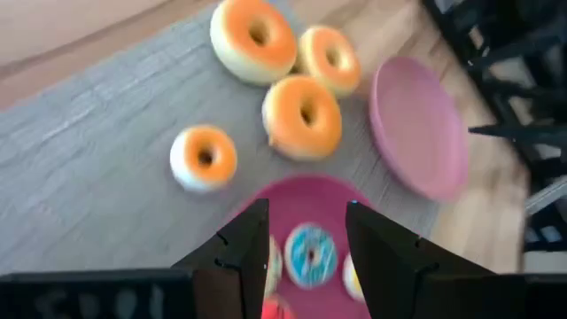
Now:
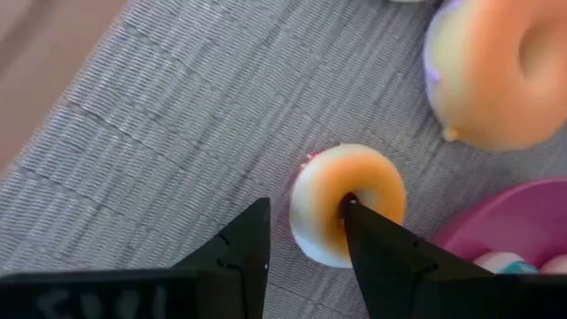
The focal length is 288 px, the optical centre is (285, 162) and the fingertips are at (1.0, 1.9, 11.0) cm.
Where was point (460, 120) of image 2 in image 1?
[275, 134]
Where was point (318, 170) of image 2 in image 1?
[184, 136]
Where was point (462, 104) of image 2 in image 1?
[275, 125]
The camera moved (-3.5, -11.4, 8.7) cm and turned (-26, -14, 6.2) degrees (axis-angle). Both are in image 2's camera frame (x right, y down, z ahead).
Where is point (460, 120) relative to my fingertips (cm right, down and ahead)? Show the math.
Match in image 1: (275, 134)
Lens distortion: small
With the camera's turn undone = (275, 134) rotated by (26, 14, -6.2) degrees = (340, -20)
Shift in y = -20 - 120 = -140 px
Pixels from centre = -20 - 162 = -182 px
Depth = (focal length * move down - pixels from centre * move ahead) / shift = (288 * (-11.4) - (-182) * 8.7) / (-140) = (-3283.2 - (-1583.4)) / (-140) = -1699.8 / (-140) = 12.1 cm
Right of the camera = (x - centre x) * depth / focal length = (460 - 285) * 12.1 / 288 = 7.4 cm
Down from the camera = (y - centre y) * depth / focal length = (120 - 162) * 12.1 / 288 = -1.8 cm
From the fingertips = (right, down, depth) - fingertips = (7.4, -1.8, 12.1) - (1.0, 1.9, 11.0) = (6.4, -3.7, 1.1) cm
Would the fingertips close on that exact spot? no
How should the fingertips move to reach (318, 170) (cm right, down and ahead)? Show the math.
Match in image 1: (184, 136)
Lens distortion: small
With the camera's turn undone = (184, 136) rotated by (26, 14, -6.2) degrees = (240, 3)
Shift in y = 3 - 170 = -167 px
Pixels from centre = 3 - 162 = -159 px
Depth = (focal length * move down - pixels from centre * move ahead) / shift = (288 * (-11.4) - (-159) * 8.7) / (-167) = (-3283.2 - (-1383.3)) / (-167) = -1899.9 / (-167) = 11.4 cm
Right of the camera = (x - centre x) * depth / focal length = (318 - 285) * 11.4 / 288 = 1.3 cm
Down from the camera = (y - centre y) * depth / focal length = (170 - 162) * 11.4 / 288 = 0.3 cm
From the fingertips = (right, down, depth) - fingertips = (1.3, 0.3, 11.4) - (1.0, 1.9, 11.0) = (0.3, -1.6, 0.4) cm
Would the fingertips close on that exact spot? maybe
